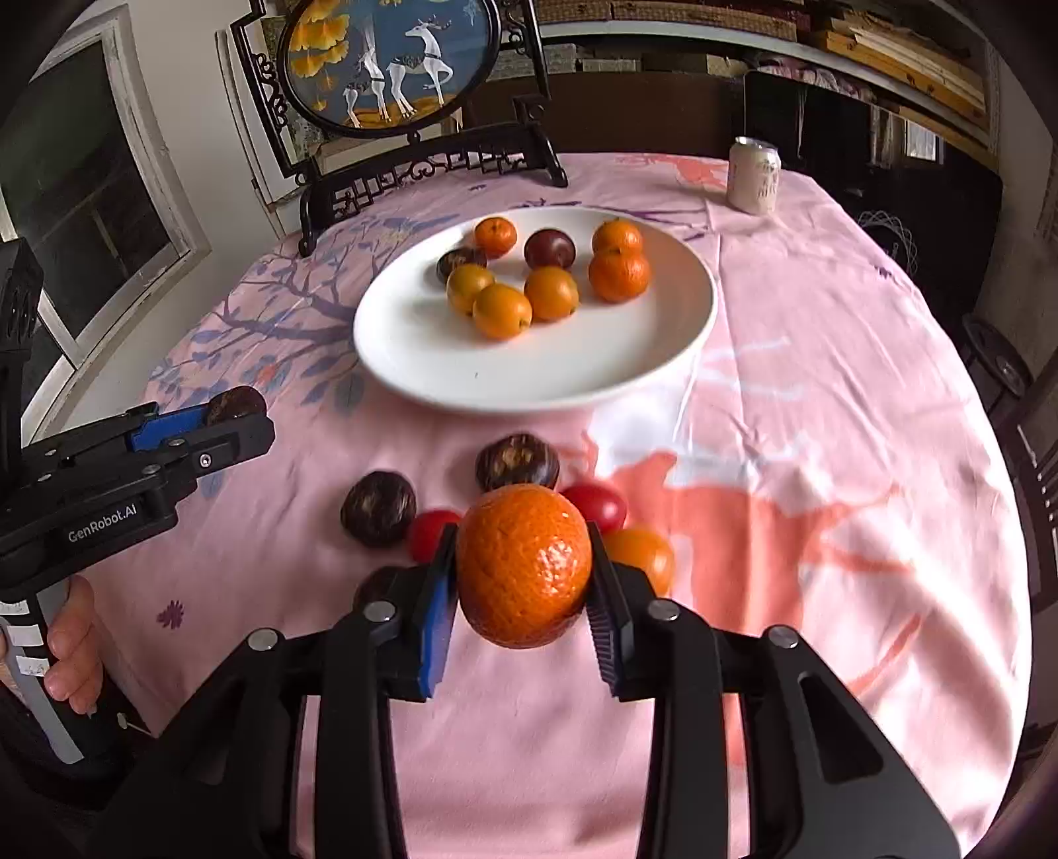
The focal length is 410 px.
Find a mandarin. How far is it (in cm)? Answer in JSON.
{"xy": [523, 564], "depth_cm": 8.8}
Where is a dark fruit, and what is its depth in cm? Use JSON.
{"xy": [518, 460], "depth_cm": 19.5}
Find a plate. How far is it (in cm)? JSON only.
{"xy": [548, 369], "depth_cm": 24.8}
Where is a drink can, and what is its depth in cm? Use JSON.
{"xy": [754, 176], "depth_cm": 34.2}
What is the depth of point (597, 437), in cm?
21.9
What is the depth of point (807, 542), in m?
0.15
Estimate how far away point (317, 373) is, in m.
0.30
